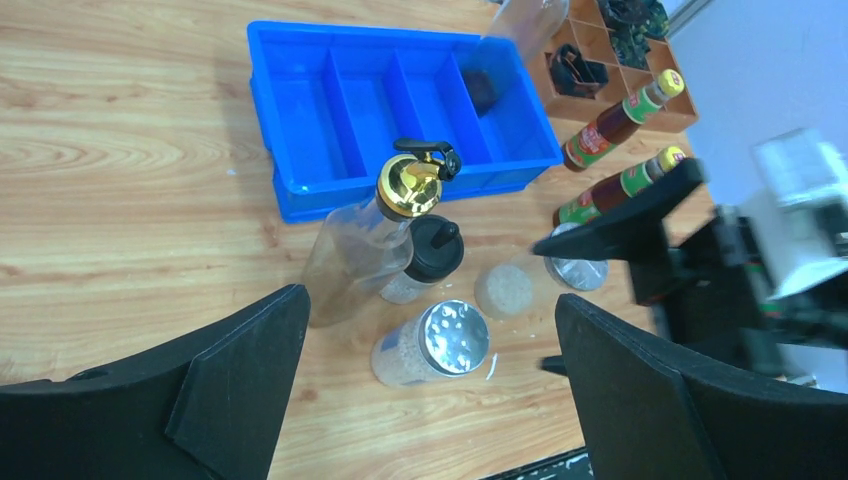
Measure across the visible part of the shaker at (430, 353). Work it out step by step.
Physical size: about 5.3 cm
Opposite edges: (423, 313), (436, 379)
Apparent size = sqrt((436 - 423)^2 + (379 - 313)^2) = 67 px
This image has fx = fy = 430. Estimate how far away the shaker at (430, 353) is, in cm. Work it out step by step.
Depth = focal length * physical size / apparent size = 430 * 5.3 / 67 = 34.0 cm
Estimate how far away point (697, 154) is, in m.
0.892
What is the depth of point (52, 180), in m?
0.392
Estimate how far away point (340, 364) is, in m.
0.437
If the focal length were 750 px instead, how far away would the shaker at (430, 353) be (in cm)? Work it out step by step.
Depth = focal length * physical size / apparent size = 750 * 5.3 / 67 = 59.3 cm
